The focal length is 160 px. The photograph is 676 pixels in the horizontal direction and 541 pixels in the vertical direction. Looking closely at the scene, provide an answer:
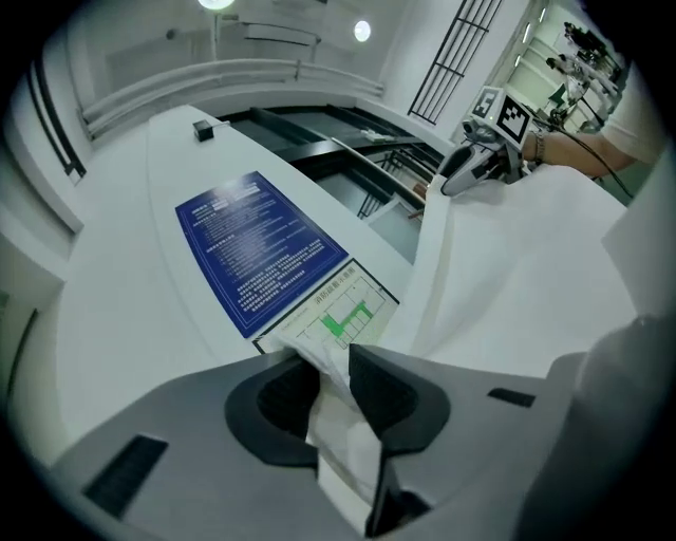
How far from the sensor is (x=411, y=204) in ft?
4.039

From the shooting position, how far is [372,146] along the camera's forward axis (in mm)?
1550

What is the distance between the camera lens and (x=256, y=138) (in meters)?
1.535

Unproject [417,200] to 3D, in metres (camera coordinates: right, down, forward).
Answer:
(0.676, -0.552, 1.175)

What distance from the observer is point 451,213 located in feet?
0.734

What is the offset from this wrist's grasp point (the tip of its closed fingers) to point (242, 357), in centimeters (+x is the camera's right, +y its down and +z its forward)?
(-18.2, 11.6, 14.1)

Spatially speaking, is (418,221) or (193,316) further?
(418,221)

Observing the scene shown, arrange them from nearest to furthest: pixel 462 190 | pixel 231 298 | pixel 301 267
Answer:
pixel 462 190 → pixel 231 298 → pixel 301 267

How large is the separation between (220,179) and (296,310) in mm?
522

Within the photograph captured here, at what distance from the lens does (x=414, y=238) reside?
1.128 m

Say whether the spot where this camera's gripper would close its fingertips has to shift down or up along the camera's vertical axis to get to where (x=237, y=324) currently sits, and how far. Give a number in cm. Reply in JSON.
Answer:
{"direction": "down", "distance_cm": 5.9}

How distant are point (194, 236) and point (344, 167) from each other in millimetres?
1474

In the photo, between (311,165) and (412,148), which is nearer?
(311,165)

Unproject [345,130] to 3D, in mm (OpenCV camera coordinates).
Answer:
(175, -2300, 2202)

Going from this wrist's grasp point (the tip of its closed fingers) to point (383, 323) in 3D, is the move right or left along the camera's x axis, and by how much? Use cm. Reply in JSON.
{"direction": "right", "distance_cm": 10.3}

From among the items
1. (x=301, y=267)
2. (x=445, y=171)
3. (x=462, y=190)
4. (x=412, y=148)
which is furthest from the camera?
(x=412, y=148)

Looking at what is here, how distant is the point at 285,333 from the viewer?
291 mm

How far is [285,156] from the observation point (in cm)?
101.4

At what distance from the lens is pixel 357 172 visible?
4.521 feet

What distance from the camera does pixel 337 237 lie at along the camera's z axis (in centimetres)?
43.1

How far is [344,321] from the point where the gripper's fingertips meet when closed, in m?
0.229

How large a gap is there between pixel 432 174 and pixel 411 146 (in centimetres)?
102.1

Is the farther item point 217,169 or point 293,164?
point 293,164

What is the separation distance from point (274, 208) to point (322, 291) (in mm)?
276

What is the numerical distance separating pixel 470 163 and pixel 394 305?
0.333 meters

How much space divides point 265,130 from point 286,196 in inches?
86.96

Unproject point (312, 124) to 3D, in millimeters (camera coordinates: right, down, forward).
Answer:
(-378, -2324, 2068)
